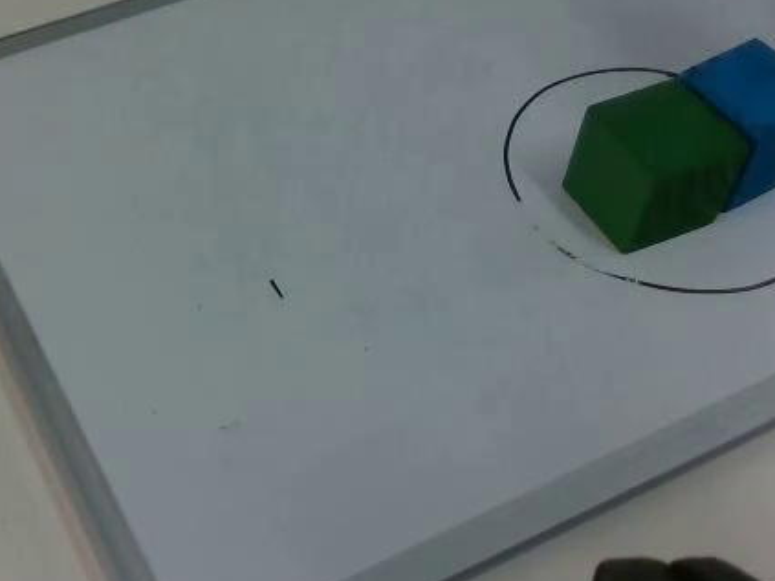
The green cube at (654, 165) sits 47.1cm from the camera.
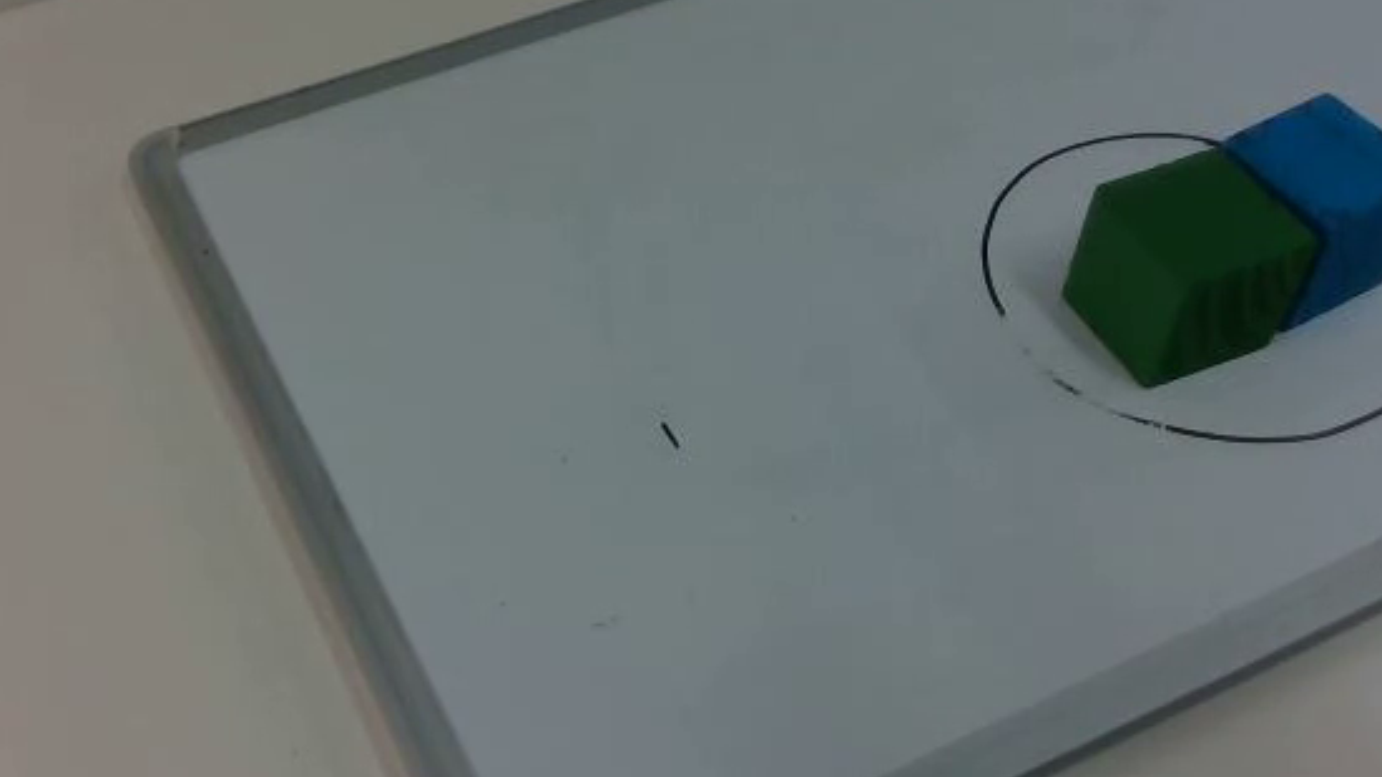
The circle sits 50.7cm from the camera.
